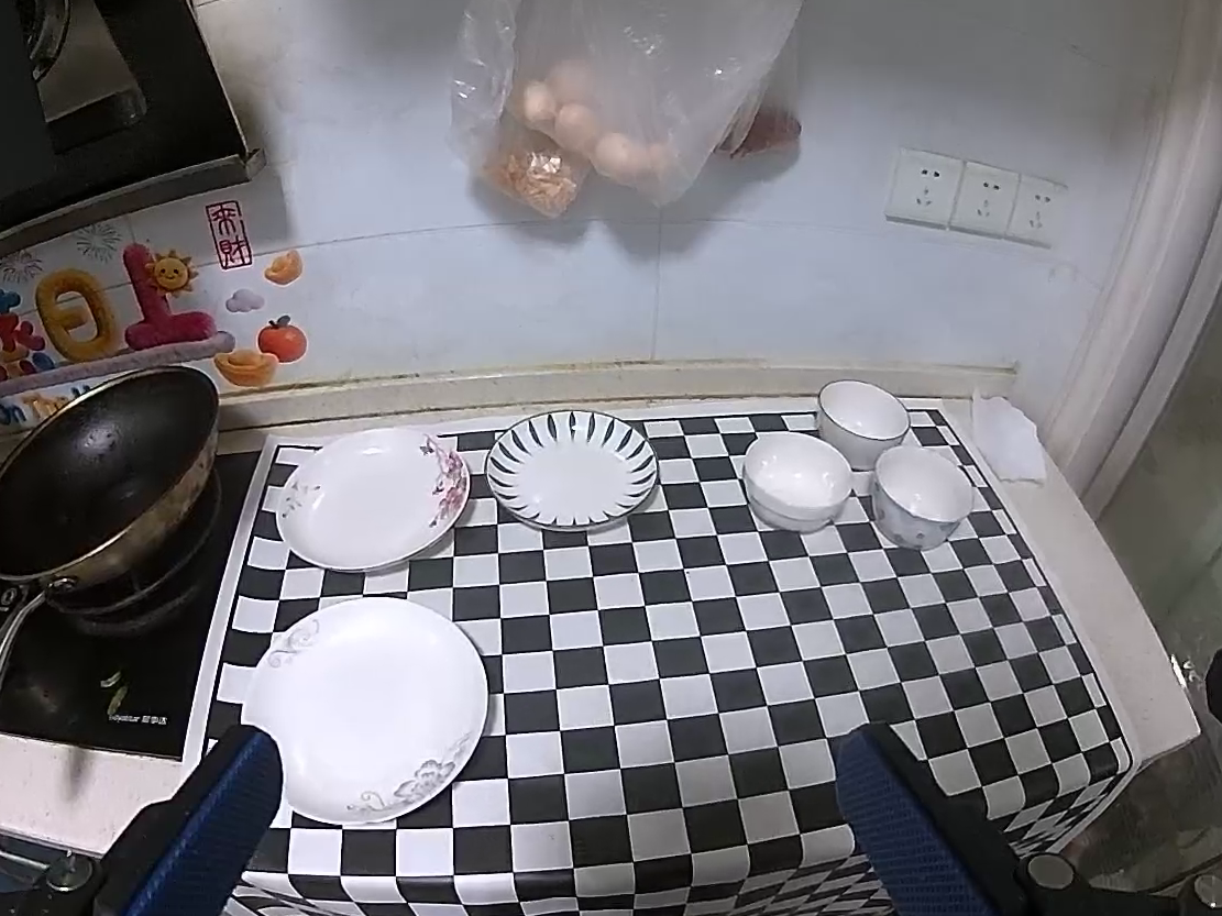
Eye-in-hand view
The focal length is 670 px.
Input: Kindly provide the distance between the crumpled white cloth at (x=1009, y=450) and the plain white plate at (x=366, y=709).
Output: 831 mm
Input: What's the actual width across the flowered plate at (x=374, y=499)?
Output: 215 mm
Input: nearer the camera? the flowered plate at (x=374, y=499) or the plain white plate at (x=366, y=709)
Output: the plain white plate
Input: Distance of the crumpled white cloth from the lens?
Output: 750 mm
Input: Which one is deeper in the image, the blue-striped plate at (x=573, y=473) or the checkered counter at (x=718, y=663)?
Output: the blue-striped plate
Input: depth from camera for the black wok
Output: 672 mm
